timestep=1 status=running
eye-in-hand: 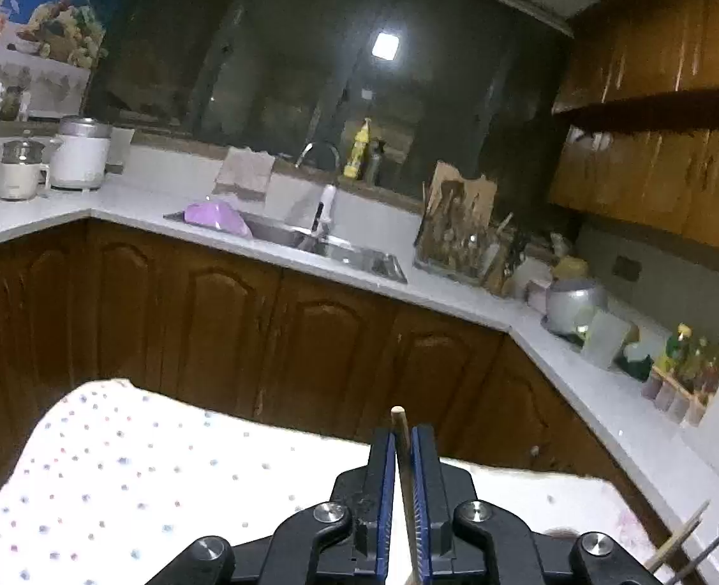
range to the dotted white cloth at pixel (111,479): 0.30 metres
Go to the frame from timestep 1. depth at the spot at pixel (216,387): 1.22 metres
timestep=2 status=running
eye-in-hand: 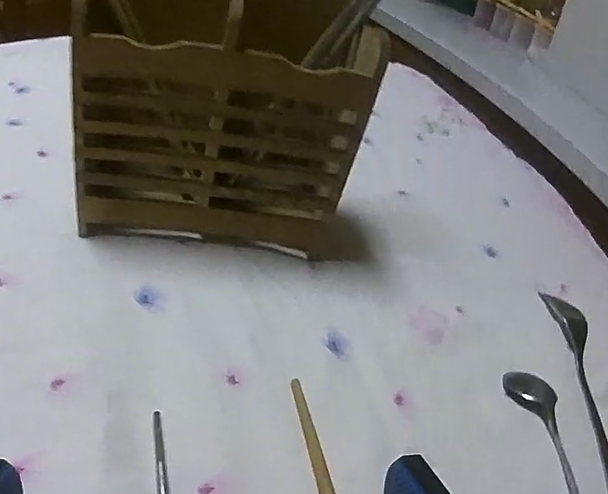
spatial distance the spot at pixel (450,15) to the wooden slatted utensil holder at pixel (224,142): 1.03 metres
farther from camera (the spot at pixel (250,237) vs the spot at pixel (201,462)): The spot at pixel (250,237)
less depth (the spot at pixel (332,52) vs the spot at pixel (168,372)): The spot at pixel (168,372)
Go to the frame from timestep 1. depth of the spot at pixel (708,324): 0.88 metres
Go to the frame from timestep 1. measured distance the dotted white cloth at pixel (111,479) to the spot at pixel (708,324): 1.46 metres
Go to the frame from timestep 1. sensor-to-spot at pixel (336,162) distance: 1.53 metres
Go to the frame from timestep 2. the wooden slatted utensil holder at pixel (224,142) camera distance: 0.25 metres
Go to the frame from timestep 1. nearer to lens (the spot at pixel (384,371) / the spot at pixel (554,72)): The spot at pixel (384,371)
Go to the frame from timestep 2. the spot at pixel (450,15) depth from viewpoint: 1.07 metres
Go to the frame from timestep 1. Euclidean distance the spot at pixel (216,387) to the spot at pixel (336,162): 0.96 metres
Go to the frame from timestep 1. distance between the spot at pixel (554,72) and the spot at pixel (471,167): 0.72 metres
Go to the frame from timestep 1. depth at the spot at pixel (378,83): 1.64 metres
